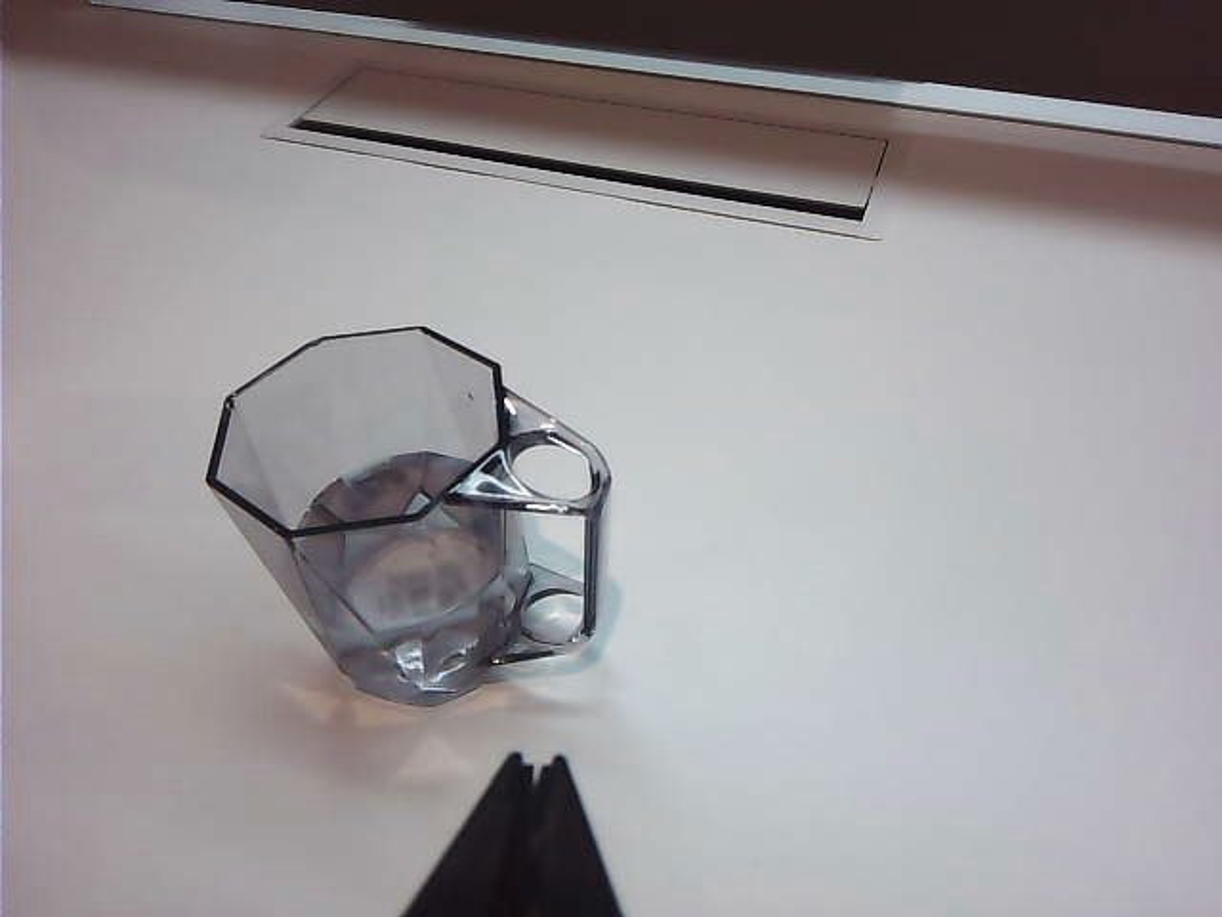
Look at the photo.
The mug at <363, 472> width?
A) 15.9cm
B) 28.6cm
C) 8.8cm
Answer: C
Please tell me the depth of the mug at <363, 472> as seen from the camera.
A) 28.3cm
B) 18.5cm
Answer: A
